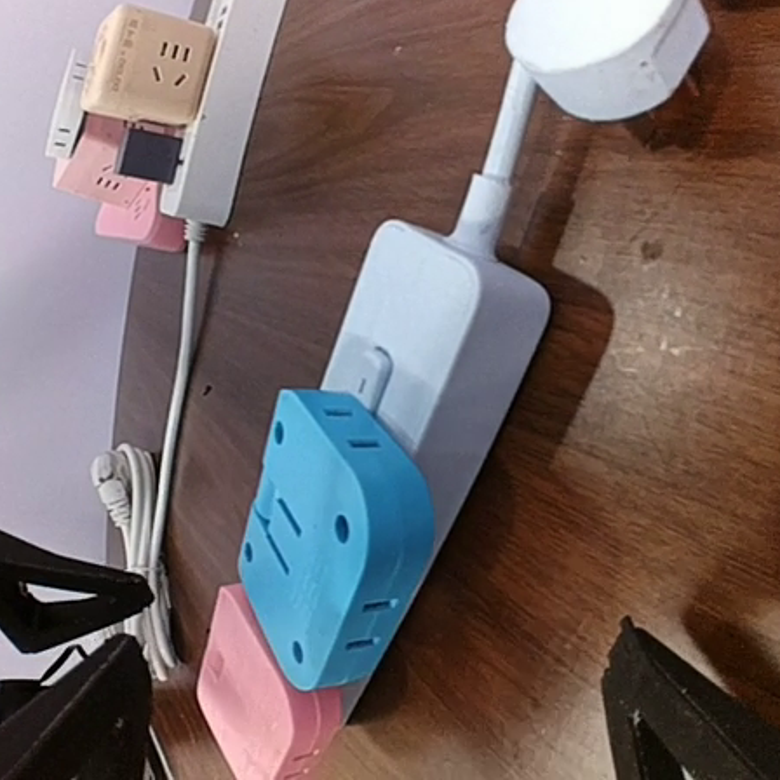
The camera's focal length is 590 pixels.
1. Is `depth(the beige cube adapter located at (148, 67)) - depth(the blue plug adapter located at (338, 537))` positive or negative? Format: JSON
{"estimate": "positive"}
2. Which direction, right or left in the image, do you nudge the beige cube adapter located at (148, 67) to move it nearer the blue plug adapter located at (338, 537)? Format: JSON
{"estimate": "right"}
3. Taking horizontal pixel position as a number rising toward the right, does the blue plug adapter located at (338, 537) score higher than the beige cube adapter located at (148, 67)? Format: JSON
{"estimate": "yes"}
